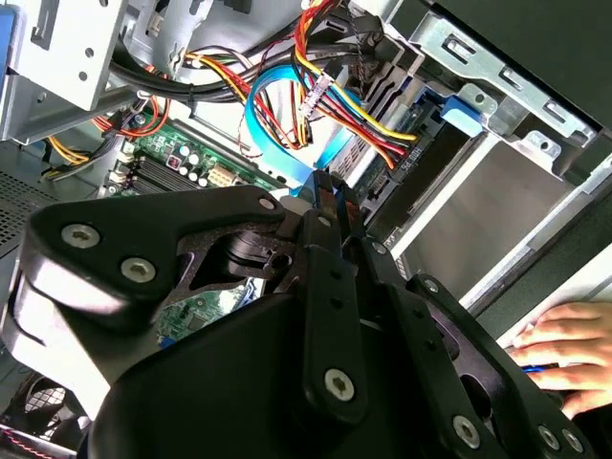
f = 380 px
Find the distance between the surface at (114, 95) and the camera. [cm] Its depth is about 25.6 centimetres.
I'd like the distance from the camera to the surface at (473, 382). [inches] That's 4.0 inches.
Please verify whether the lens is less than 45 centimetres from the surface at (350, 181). yes
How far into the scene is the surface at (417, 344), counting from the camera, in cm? It's about 8.3 centimetres away.
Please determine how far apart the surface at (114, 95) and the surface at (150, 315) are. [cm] About 23.8 centimetres.
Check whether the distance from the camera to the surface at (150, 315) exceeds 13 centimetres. no
